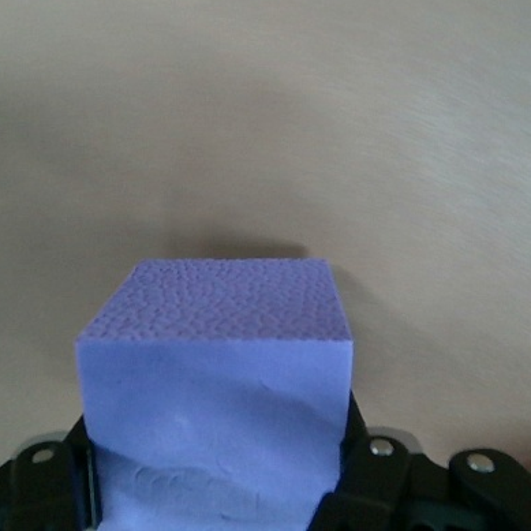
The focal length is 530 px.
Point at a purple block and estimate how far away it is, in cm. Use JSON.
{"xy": [213, 361], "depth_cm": 11.0}
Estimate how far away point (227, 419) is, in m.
0.113
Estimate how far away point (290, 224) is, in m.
0.178
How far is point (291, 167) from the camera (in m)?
0.174
